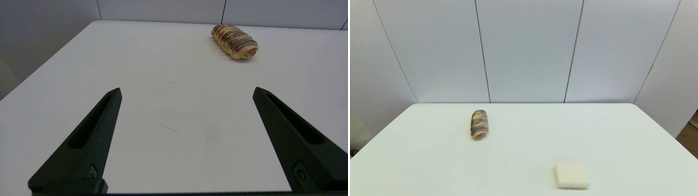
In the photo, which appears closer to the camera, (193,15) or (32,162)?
(32,162)

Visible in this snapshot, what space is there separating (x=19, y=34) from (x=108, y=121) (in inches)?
30.22

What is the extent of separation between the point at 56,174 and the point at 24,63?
859 millimetres

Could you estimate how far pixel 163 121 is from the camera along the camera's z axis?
0.260m

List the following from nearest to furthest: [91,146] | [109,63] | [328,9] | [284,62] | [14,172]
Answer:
[91,146] < [14,172] < [109,63] < [284,62] < [328,9]

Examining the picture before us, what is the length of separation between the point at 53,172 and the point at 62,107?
25.1 cm

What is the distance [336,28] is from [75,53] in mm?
809

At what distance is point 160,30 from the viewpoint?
527mm

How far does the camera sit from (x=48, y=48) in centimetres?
64.5

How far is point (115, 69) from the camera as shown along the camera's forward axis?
36.0 centimetres

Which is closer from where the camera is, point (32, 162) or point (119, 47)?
point (32, 162)

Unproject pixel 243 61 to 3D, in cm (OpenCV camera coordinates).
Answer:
(15.7, -9.2, 40.7)

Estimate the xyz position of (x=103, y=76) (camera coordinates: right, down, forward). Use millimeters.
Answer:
(-143, -46, 340)

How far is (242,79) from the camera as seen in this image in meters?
0.349

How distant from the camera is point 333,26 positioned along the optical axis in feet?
1.916

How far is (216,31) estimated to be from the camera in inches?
17.98

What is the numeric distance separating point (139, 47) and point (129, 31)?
109 mm

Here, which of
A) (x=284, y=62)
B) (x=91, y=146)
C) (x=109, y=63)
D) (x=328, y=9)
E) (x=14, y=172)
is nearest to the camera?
(x=91, y=146)

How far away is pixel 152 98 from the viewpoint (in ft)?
0.977

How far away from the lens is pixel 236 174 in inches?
7.99

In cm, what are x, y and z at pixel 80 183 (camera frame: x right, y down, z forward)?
(-3.2, 2.8, 5.8)

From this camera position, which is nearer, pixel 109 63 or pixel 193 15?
pixel 109 63

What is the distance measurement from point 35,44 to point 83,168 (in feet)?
2.567
